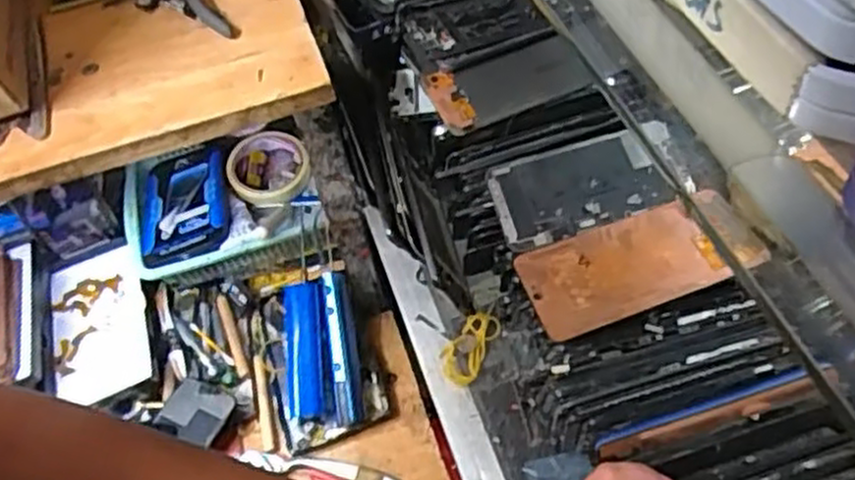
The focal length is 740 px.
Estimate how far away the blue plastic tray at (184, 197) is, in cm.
85.4
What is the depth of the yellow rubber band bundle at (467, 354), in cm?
55.2
